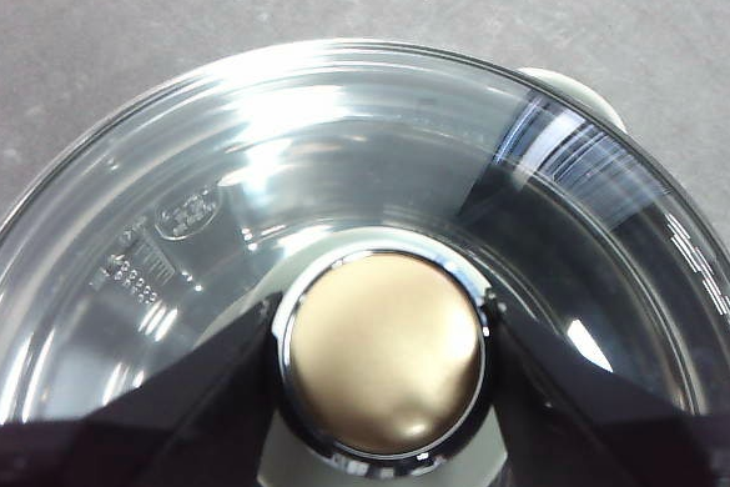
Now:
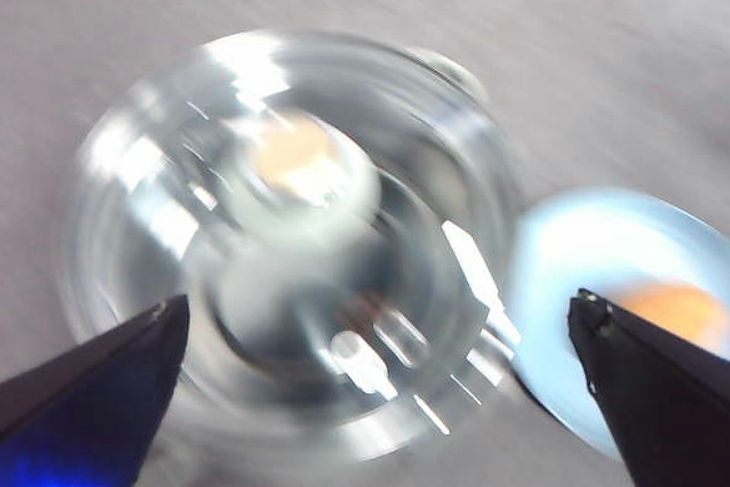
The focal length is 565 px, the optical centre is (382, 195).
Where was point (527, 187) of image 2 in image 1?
hidden
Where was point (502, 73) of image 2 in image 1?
[584, 81]
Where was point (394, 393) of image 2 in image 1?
out of view
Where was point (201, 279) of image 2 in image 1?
hidden
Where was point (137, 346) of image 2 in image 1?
on the gripper
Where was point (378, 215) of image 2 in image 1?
hidden
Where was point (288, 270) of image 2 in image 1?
hidden
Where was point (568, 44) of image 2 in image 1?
[667, 42]
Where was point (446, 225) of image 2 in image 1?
hidden
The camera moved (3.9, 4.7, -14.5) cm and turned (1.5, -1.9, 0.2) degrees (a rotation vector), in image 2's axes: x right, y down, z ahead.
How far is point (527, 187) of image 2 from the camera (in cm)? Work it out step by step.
Match in image 1: hidden, so can't triangulate
Depth ≈ 47.9 cm
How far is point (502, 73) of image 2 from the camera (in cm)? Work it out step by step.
Match in image 1: (584, 81)
Lens distortion: small
Without the rotation = (584, 81) rotated by (-1.5, 1.9, -0.2) degrees = (604, 94)
Shift in x = 604 − 502 = 102 px
Pixels from centre = 604 − 382 = 222 px
Depth = (focal length × move right − pixels from centre × move ahead) / shift = (565 × 3.9 − 222 × (-14.5)) / 102 = (2203.5 − (-3219)) / 102 = 5422.5 / 102 = 53.2 cm
